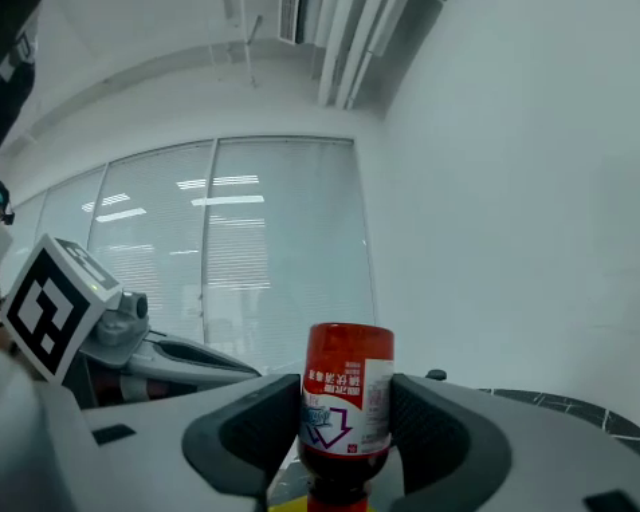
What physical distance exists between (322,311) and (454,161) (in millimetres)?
1148

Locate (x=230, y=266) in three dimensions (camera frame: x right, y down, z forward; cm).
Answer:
(-58.8, 5.9, 129.5)

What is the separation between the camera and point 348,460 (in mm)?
70

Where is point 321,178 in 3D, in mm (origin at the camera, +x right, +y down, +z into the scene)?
(2, -594, 1532)

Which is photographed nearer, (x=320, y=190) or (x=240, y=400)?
(x=240, y=400)

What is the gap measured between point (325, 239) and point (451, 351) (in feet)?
3.393

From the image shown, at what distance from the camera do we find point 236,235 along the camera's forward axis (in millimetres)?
1354

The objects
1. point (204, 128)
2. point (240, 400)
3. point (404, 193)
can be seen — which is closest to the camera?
point (240, 400)

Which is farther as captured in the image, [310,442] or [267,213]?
[267,213]

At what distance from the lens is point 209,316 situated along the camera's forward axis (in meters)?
1.198

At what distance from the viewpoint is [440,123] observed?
92.8 cm

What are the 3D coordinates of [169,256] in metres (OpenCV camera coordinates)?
(-1.036, -0.013, 1.267)

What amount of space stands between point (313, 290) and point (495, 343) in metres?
1.040

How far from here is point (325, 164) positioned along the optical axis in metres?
1.574

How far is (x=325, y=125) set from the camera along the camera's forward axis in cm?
166.1

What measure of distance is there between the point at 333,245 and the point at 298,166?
27.27 inches

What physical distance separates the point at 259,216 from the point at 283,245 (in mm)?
276

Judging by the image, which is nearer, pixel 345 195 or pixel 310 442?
pixel 310 442

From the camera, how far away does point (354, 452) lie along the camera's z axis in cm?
7.2

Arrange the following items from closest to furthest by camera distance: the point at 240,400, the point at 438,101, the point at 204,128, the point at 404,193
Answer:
the point at 240,400 → the point at 438,101 → the point at 404,193 → the point at 204,128

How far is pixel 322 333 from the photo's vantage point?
3.96 inches

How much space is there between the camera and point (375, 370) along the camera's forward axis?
8.9 cm

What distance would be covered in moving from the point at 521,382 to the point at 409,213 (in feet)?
3.636
